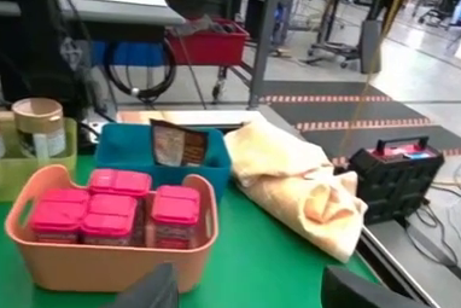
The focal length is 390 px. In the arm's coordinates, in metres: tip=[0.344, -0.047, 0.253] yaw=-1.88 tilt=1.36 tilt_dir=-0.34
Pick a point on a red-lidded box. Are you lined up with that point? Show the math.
Red-lidded box: at (178, 198)
Spot straight below the gripper: below the picture
Offset right in the picture ≈ -0.037 m
Offset up in the picture ≈ 0.289 m
Picture right, in the arm's axes = (cos(yaw), sin(yaw)) = (cos(-1.88), sin(-1.88)) = (-0.304, -0.953)
Picture up, in the arm's axes = (-sin(yaw), cos(yaw)) = (0.953, -0.304)
Move = offset right × picture right + offset up × picture up = -0.037 × (-0.304, -0.953) + 0.289 × (0.953, -0.304) = (0.287, -0.053) m
New position = tip + move = (0.344, -0.047) + (0.287, -0.053) = (0.631, -0.100) m
Distance to move = √(0.287² + (-0.053)²) = 0.292 m
Lined up (within 0.02 m)? 0.292 ≥ 0.02, so no
